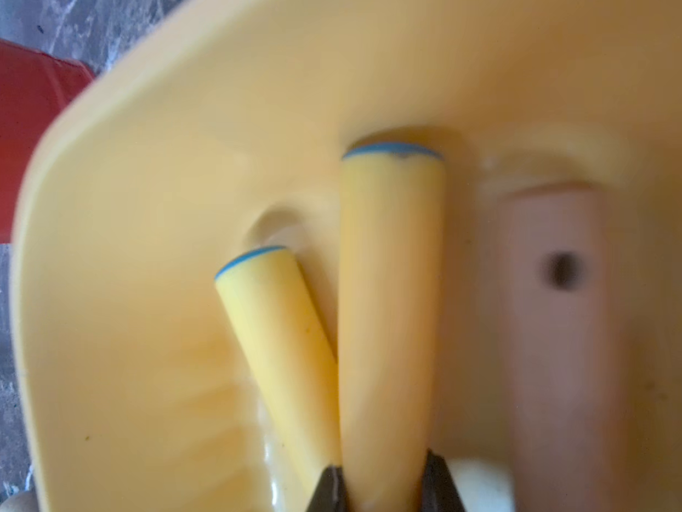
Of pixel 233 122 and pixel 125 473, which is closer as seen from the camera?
pixel 233 122

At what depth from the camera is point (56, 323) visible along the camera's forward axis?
0.101 meters

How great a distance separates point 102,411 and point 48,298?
0.033 m

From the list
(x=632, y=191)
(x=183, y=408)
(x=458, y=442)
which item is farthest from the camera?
(x=183, y=408)

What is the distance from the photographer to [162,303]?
117 millimetres

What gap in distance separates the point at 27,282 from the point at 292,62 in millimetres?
83

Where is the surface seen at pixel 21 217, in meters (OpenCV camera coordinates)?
(-0.074, -0.008, 0.092)

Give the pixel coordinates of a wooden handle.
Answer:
(559, 345)

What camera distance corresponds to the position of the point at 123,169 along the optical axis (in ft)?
0.299

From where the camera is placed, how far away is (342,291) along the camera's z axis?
82 mm

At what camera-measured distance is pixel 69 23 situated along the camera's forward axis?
0.708 feet

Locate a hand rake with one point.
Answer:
[389, 299]

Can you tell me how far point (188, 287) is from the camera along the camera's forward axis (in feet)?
0.395

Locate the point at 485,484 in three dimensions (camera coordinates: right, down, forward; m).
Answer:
(0.040, 0.058, 0.095)

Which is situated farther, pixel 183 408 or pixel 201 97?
pixel 183 408

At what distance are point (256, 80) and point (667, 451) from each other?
0.366 feet

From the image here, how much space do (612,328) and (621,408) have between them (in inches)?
0.67

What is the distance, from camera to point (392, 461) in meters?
0.077

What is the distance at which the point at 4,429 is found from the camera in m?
0.352
